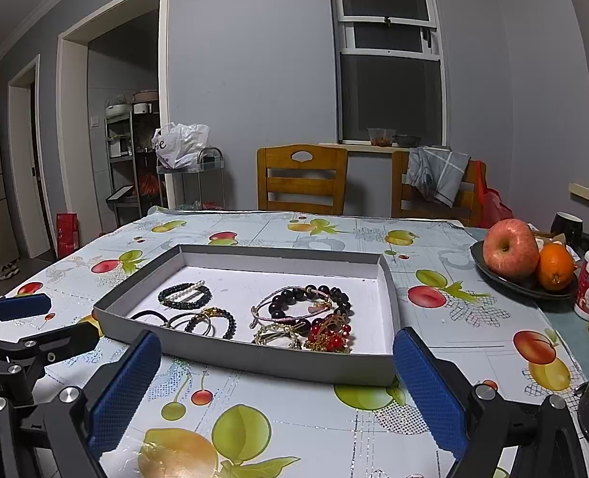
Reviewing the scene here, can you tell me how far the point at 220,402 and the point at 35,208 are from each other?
363.3cm

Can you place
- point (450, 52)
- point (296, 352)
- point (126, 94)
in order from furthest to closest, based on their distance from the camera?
point (126, 94) > point (450, 52) > point (296, 352)

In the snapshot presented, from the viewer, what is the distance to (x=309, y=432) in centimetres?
17.0

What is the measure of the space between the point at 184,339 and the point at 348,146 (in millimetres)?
1234

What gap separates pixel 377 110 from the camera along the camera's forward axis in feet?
4.30

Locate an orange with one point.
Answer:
(556, 267)

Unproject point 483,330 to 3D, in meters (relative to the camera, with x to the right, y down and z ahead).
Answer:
(0.212, 0.097, 0.265)

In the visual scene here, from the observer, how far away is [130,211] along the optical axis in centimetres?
245.5

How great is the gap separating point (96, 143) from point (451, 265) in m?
2.75

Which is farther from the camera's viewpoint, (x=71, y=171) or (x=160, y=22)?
(x=71, y=171)

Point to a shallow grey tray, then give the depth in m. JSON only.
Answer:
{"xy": [259, 362], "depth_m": 0.217}

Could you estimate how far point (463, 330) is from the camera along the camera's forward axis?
269 millimetres

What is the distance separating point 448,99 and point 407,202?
0.58 metres

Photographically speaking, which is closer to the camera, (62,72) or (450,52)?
(450,52)

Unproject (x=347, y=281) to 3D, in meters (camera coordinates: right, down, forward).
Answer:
(0.069, 0.055, 0.375)

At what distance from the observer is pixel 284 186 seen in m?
1.32

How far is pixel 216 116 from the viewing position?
4.568ft

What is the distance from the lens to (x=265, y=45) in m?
1.21

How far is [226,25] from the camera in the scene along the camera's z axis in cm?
120.0
